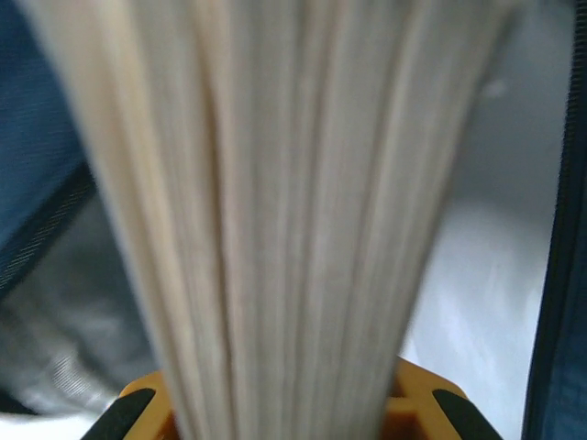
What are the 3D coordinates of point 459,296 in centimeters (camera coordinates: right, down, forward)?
(10.4, 4.9, 22.2)

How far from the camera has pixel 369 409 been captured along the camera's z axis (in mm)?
58

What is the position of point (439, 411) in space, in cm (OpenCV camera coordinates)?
(2.4, 3.1, 5.7)

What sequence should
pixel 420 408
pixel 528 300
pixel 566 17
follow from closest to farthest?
pixel 420 408, pixel 566 17, pixel 528 300

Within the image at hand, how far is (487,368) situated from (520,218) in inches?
3.55

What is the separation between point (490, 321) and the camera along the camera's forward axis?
0.21m

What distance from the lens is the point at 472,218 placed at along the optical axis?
0.21m

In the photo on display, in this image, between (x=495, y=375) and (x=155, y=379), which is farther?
(x=495, y=375)

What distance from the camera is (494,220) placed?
0.20 meters

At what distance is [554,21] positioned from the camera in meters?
0.17

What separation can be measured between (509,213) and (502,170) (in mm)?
24

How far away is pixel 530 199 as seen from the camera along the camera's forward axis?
0.19 m

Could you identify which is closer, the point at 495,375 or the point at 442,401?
the point at 442,401

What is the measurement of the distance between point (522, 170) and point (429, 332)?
4.58 inches

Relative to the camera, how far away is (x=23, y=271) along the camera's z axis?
6.04 inches

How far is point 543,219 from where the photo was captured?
189 millimetres

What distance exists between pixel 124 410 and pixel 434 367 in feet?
0.74
